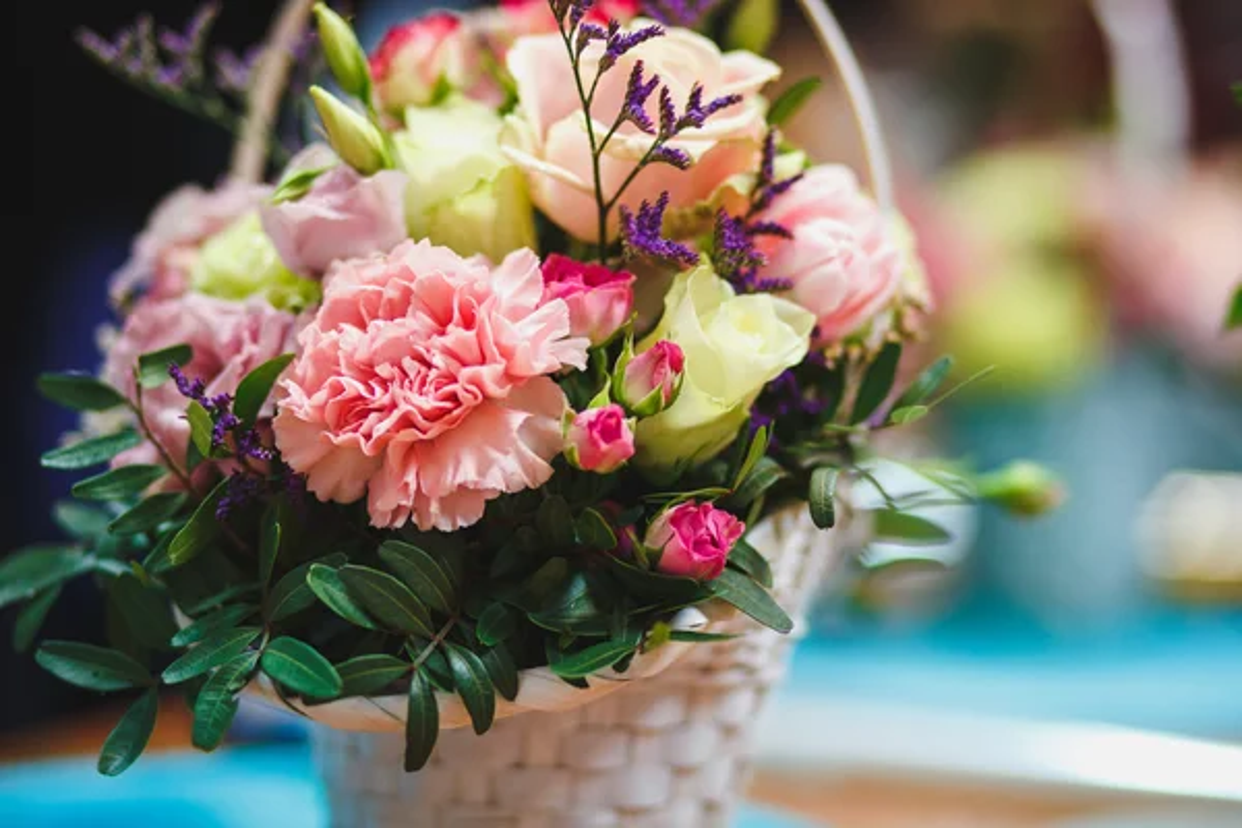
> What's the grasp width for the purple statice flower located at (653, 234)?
1.6 centimeters
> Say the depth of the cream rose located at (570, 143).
46.2 centimeters
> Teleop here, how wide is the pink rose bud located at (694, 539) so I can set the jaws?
1.8 centimeters
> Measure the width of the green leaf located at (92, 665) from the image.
1.0 centimeters
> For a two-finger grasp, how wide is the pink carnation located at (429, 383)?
7.0 centimeters
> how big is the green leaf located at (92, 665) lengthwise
2.8 centimeters
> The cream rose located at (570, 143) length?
6.5 centimeters
